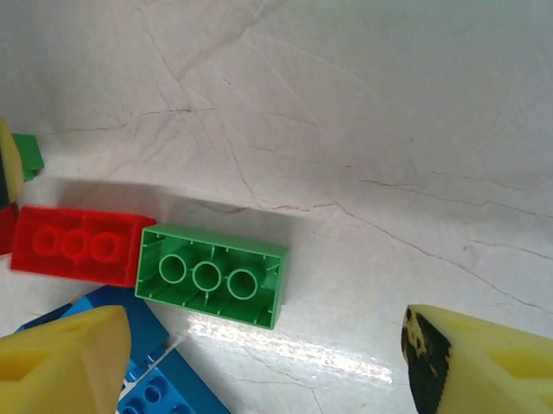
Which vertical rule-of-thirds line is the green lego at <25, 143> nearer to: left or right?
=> Left
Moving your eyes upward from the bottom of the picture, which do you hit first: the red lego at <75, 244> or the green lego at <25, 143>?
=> The red lego
